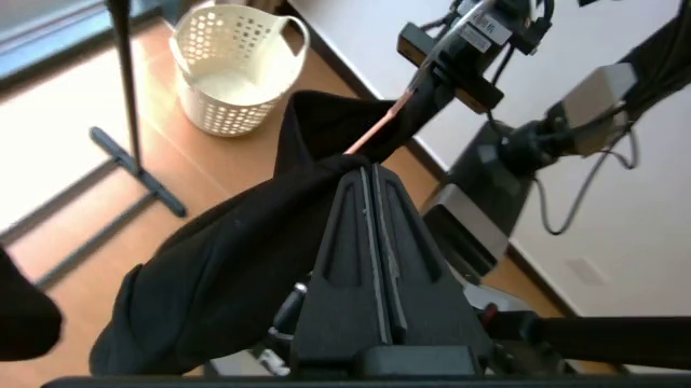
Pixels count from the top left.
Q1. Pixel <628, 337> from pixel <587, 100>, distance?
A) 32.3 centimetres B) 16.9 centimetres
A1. A

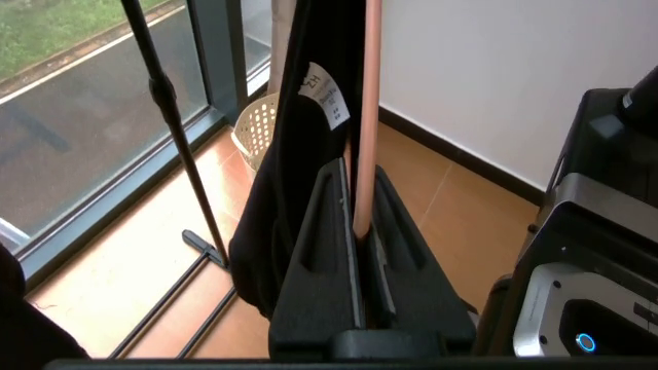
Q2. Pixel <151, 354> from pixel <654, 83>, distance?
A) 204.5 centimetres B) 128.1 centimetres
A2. B

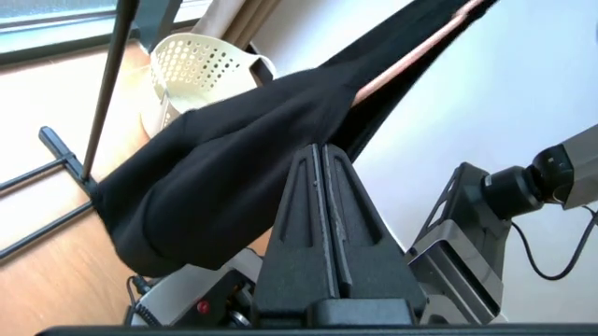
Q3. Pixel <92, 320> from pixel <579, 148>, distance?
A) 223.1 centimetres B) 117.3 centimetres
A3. B

